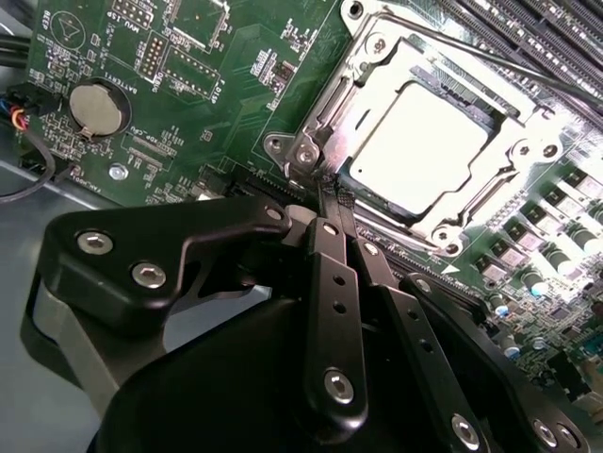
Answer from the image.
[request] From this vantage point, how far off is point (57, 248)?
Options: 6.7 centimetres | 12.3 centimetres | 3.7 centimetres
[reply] 6.7 centimetres
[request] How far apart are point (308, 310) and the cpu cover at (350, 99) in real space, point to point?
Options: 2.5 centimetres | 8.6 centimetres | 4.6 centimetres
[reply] 8.6 centimetres
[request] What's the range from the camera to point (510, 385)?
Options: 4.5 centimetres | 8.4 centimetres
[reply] 8.4 centimetres
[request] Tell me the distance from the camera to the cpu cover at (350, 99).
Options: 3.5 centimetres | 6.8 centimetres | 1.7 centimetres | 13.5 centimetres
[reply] 13.5 centimetres
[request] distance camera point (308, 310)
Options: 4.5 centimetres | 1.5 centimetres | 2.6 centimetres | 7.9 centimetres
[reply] 7.9 centimetres
